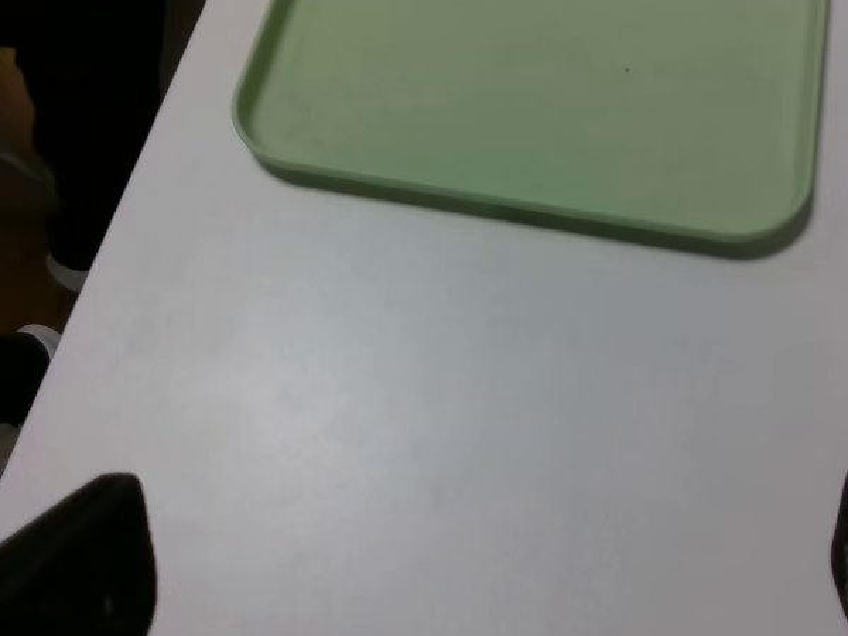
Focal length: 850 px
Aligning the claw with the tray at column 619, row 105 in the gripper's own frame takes 7.2 centimetres to the right and 1.0 centimetres up.
